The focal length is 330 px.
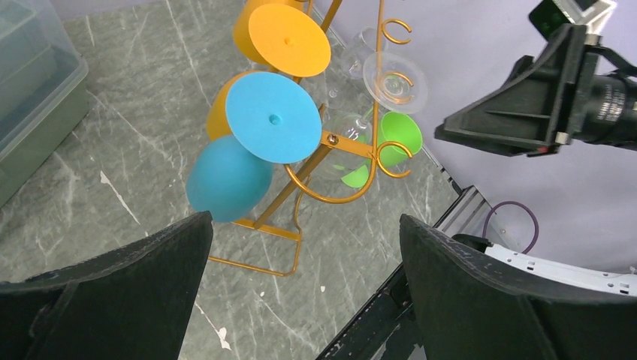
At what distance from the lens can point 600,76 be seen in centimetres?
27.4

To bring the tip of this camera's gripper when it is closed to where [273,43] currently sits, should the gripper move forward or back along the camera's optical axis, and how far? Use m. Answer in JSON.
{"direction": "forward", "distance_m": 0.117}

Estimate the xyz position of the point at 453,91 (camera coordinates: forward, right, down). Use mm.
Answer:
(731, 307, -205)

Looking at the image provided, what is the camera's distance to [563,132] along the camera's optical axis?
0.877 ft

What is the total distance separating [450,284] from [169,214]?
49.0 cm

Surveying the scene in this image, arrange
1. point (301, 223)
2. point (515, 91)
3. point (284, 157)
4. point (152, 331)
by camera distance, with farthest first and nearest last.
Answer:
point (301, 223), point (515, 91), point (284, 157), point (152, 331)

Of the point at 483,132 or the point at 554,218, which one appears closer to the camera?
the point at 483,132

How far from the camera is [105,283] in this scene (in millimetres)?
75

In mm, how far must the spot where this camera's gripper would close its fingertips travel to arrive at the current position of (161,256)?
65

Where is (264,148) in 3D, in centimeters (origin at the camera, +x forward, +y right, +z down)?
(22.6, -3.7, -2.4)

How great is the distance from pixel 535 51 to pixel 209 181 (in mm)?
620

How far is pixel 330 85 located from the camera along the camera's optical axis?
2.439 feet

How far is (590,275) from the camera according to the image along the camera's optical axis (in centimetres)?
44.5

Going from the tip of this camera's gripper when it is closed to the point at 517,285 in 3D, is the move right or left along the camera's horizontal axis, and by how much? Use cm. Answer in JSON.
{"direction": "right", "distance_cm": 5.0}

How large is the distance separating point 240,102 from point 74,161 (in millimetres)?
393

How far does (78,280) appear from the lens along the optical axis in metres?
0.071

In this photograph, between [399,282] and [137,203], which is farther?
[399,282]

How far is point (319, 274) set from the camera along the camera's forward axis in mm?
567

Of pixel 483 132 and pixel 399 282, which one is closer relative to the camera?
pixel 483 132

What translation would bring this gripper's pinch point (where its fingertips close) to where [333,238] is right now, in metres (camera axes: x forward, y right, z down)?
(0.456, 0.036, 0.087)

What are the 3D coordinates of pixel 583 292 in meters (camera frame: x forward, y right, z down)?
(0.066, 0.055, 0.023)

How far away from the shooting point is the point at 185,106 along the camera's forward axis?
22.78 inches

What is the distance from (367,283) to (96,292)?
57.0 centimetres

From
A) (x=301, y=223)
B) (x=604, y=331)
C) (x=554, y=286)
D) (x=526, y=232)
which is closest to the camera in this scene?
(x=604, y=331)

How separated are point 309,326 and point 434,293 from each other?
47.2 centimetres

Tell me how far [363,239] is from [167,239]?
55.1cm

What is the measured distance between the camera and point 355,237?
24.59 inches
